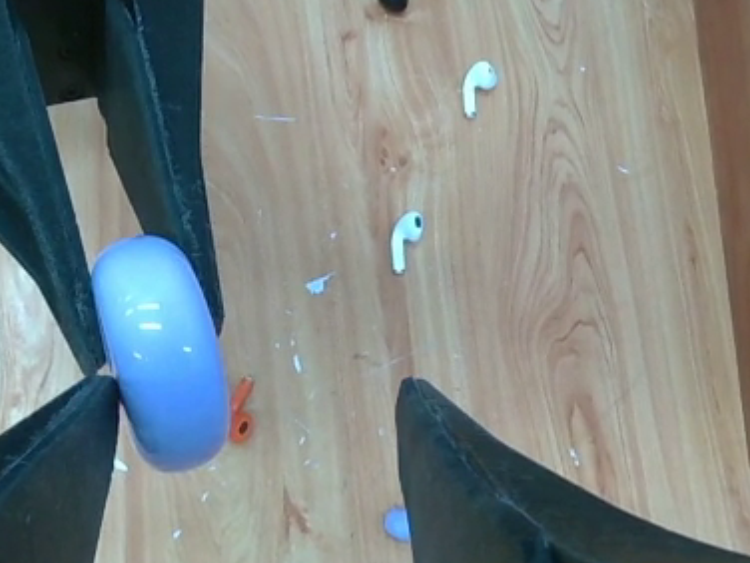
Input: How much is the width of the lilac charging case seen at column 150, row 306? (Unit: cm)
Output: Just about 2.0cm.
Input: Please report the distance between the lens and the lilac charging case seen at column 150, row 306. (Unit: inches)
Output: The camera is 5.7in from the lilac charging case seen at column 150, row 306.
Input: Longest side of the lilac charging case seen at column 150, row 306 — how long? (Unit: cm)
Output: I'd say 4.6cm.
